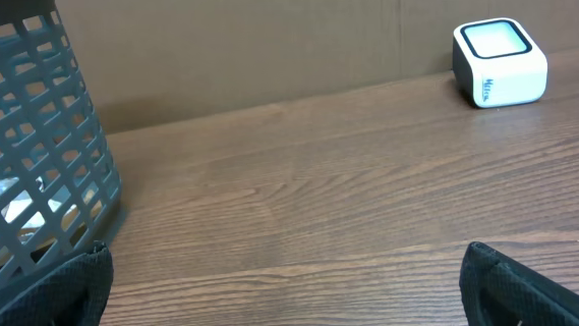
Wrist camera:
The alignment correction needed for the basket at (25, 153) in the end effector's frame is 0.20 meters to the left and 0.05 meters down.
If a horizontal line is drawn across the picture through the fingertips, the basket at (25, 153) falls above it.
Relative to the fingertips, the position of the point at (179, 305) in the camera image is lower.
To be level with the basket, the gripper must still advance 0.16 meters.
